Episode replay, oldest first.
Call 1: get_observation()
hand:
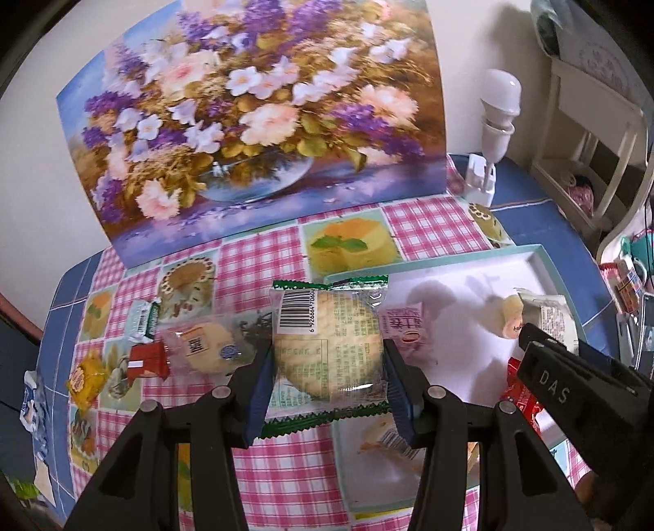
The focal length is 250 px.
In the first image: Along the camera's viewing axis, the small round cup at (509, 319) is nineteen centimetres out.
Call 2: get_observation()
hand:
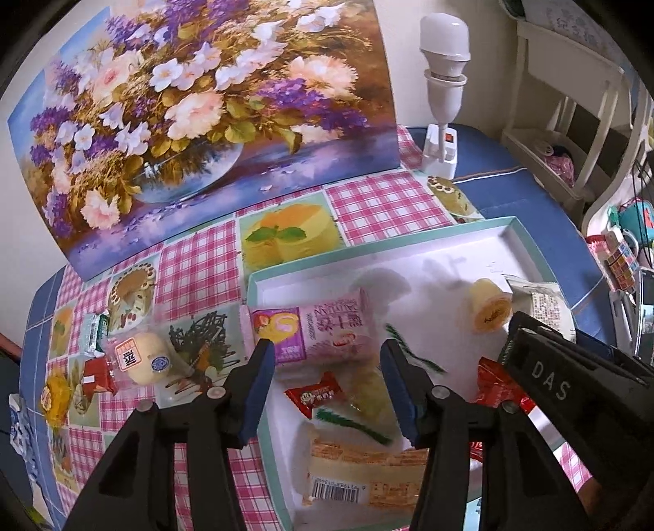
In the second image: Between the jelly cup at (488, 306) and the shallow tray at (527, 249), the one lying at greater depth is the shallow tray.
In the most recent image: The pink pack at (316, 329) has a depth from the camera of seventeen centimetres.
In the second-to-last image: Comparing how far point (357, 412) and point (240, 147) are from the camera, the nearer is point (357, 412).
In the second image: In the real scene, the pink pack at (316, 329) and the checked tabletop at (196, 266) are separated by nineteen centimetres, point to point.
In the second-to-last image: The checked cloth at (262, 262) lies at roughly thirty-two centimetres from the camera.
